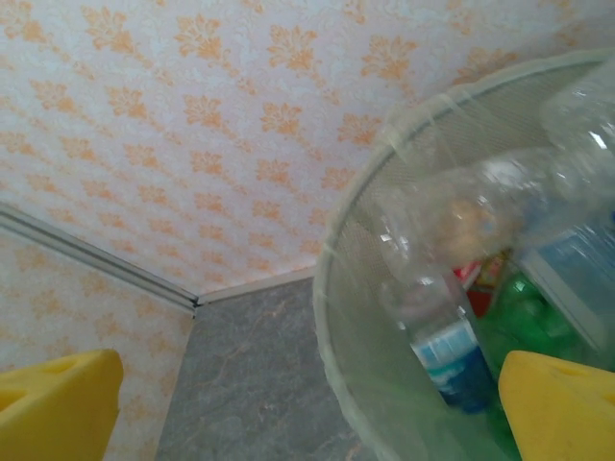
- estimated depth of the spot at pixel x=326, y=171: 51 centimeters.
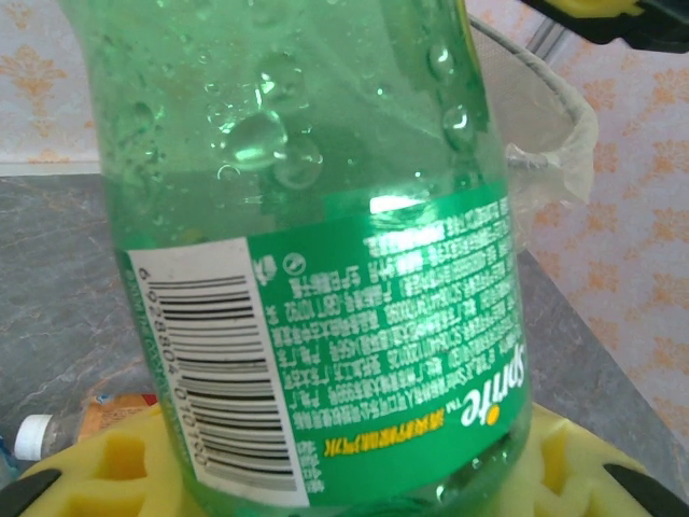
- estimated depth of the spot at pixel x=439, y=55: 6 centimeters.
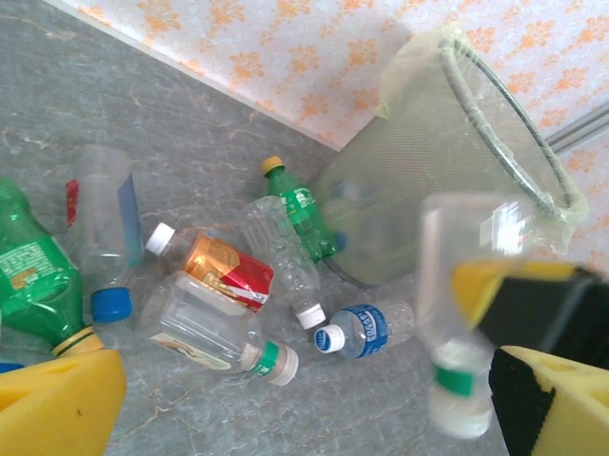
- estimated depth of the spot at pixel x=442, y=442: 53 centimeters.
